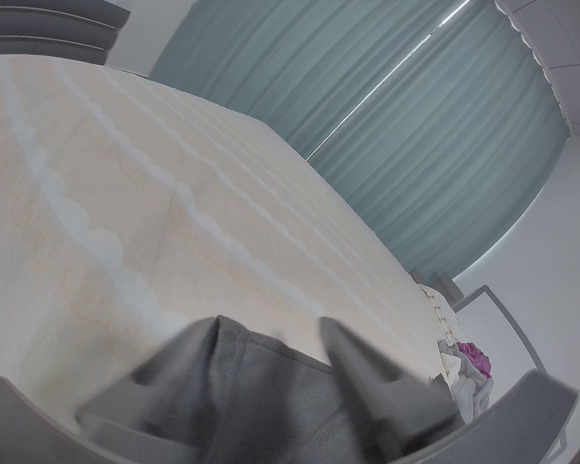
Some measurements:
Q: Next: depth of point (240, 94) minus depth of point (122, 332).
(1) 248.1 centimetres (2) 527.7 centimetres (3) 116.6 centimetres
A: (3)
Q: How far off is point (442, 179) from whoever took this picture?
(1) 125.0 centimetres (2) 270.9 centimetres
A: (1)
Q: Which is closer to the camera if you compare point (350, 117) and point (112, 140)?
(1) point (112, 140) (2) point (350, 117)
A: (1)
Q: Depth estimate for point (386, 111), please.
(1) 113.5 centimetres (2) 64.9 centimetres
A: (1)
